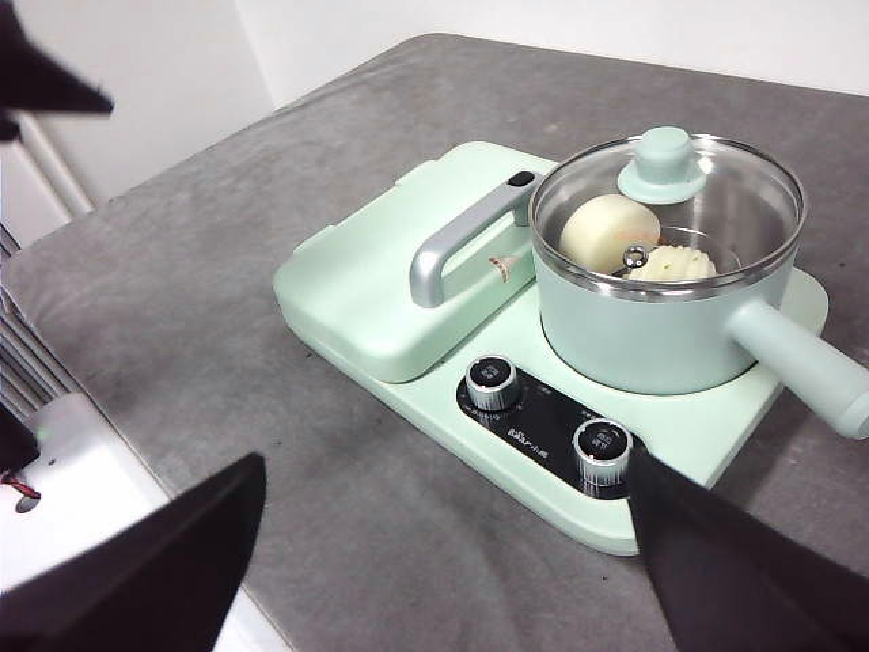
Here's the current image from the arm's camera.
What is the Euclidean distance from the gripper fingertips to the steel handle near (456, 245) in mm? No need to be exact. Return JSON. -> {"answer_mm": 312}
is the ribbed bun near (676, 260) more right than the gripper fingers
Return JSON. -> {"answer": true}
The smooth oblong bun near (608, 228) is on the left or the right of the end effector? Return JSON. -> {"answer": "right"}
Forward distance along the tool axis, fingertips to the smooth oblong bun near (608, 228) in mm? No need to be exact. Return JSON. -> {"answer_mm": 296}
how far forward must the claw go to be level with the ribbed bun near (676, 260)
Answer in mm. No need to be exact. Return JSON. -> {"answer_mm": 248}
